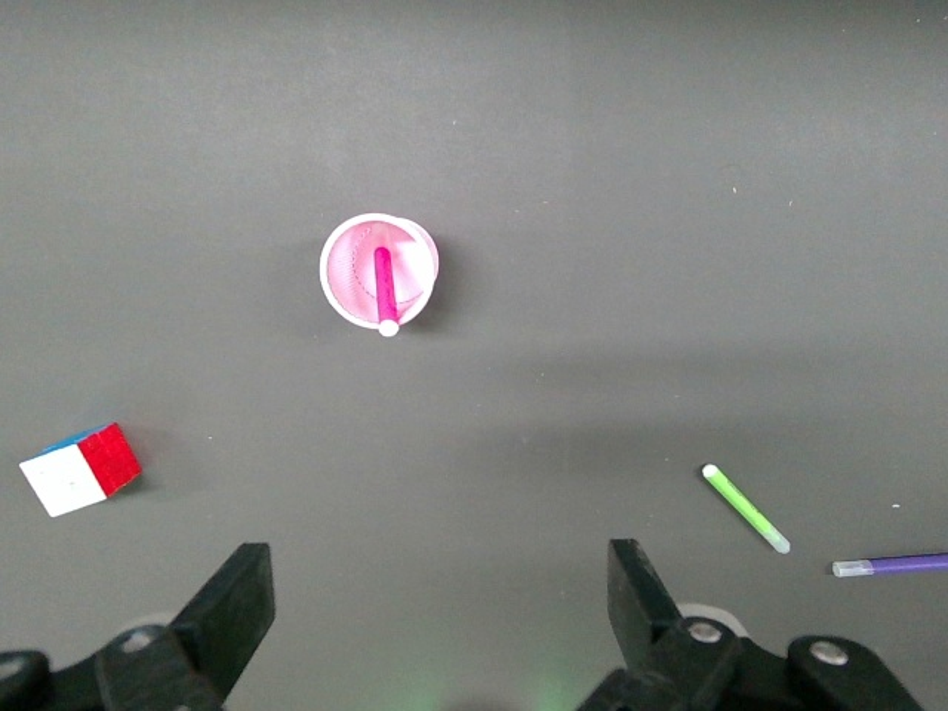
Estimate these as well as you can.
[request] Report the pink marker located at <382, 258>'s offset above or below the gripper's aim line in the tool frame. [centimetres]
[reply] 12.2 centimetres up
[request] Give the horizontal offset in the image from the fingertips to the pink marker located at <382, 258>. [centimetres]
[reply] 7.2 centimetres to the left
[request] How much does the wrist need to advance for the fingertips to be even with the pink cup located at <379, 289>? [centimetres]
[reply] 31.2 centimetres
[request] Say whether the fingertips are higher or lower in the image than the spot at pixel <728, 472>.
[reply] lower
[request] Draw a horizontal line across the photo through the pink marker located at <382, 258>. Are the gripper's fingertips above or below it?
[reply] below
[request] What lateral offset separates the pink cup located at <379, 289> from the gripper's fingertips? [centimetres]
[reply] 7.0 centimetres to the left
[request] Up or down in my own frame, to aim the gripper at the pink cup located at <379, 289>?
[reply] up
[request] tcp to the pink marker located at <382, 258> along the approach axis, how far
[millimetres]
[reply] 341 millimetres
